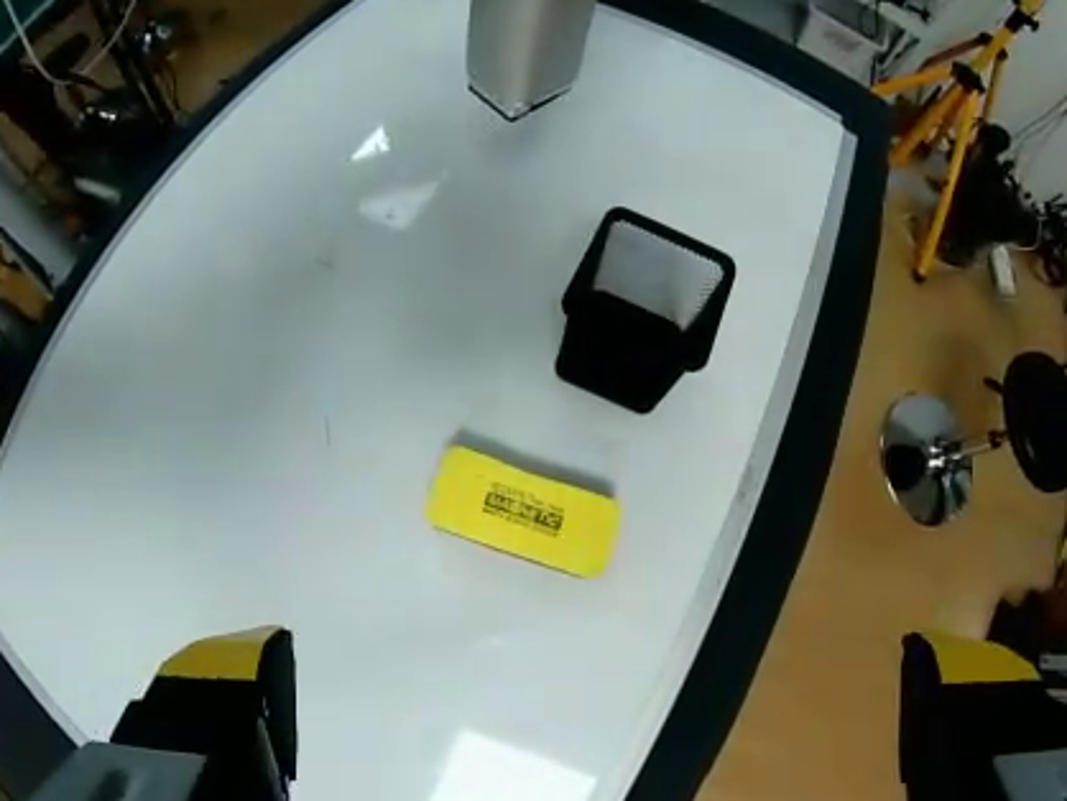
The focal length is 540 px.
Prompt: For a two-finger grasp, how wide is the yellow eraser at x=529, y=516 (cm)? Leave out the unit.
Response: 4.6

